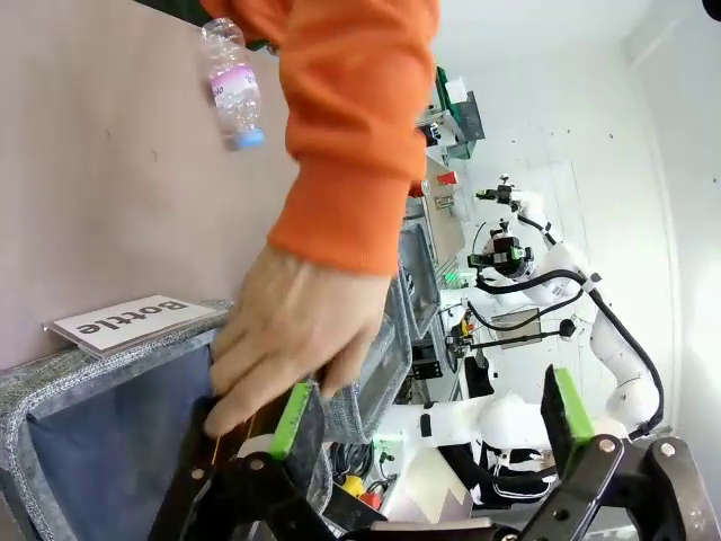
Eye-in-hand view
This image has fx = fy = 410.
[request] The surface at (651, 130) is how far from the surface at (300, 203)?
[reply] My estimate is 3.71m.
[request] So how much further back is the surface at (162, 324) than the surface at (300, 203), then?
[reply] I'd say 0.04m.
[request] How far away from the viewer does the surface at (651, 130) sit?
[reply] Roughly 2.69m.
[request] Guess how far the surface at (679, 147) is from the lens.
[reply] About 2.38m from the camera.
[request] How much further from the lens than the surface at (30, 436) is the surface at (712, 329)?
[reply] 2.22m behind.
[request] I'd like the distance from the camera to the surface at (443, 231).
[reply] That's 2.26m.
